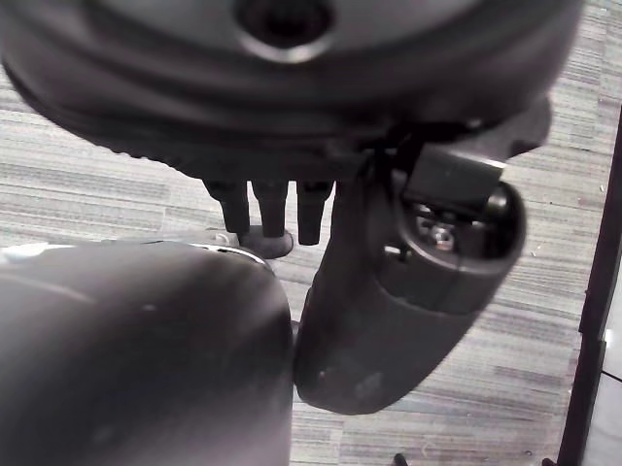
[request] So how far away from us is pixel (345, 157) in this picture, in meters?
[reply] Roughly 0.064 m
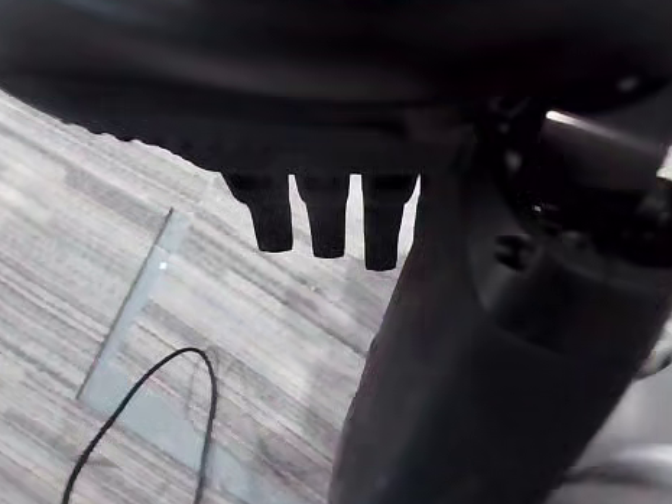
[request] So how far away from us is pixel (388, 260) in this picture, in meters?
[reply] Roughly 0.158 m
